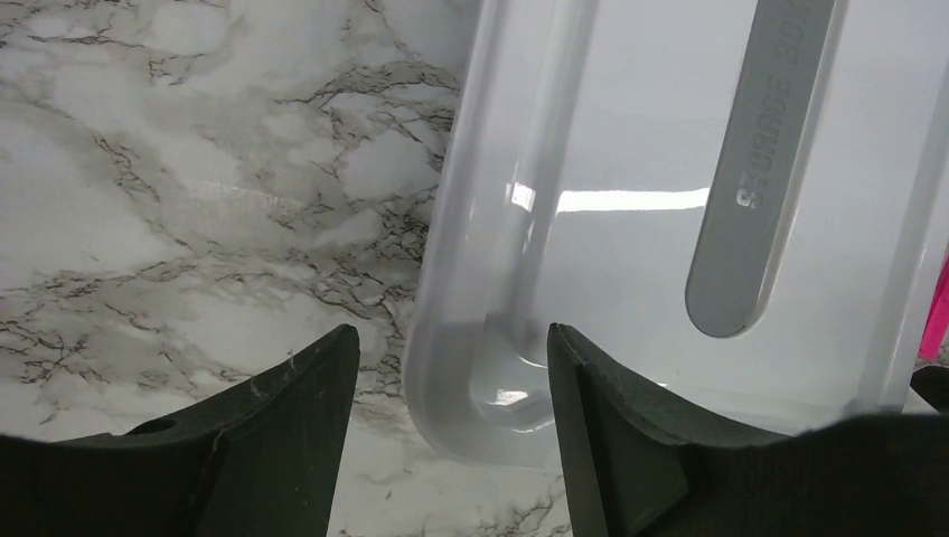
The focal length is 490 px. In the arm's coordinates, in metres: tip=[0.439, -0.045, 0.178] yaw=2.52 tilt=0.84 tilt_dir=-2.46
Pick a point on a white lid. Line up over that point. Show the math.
White lid: at (591, 156)
Spot straight below the gripper: (451, 332)
Offset right in the image ≈ 0.047 m
Offset up in the image ≈ 0.057 m
Image right, in the arm's axes = (cos(yaw), sin(yaw)) = (cos(2.52), sin(2.52)) = (-0.813, 0.582)
Image up, in the arm's axes = (-sin(yaw), cos(yaw)) = (-0.582, -0.813)
Move = offset right · image right + offset up · image up = 0.047 · (-0.813, 0.582) + 0.057 · (-0.582, -0.813) = (-0.071, -0.019) m
New position = tip + move = (0.439, -0.045) + (-0.071, -0.019) = (0.368, -0.064) m
Distance to move = √((-0.071)² + (-0.019)²) = 0.073 m
Lined up before the move (within 0.02 m)? 0.073 ≥ 0.02, so no
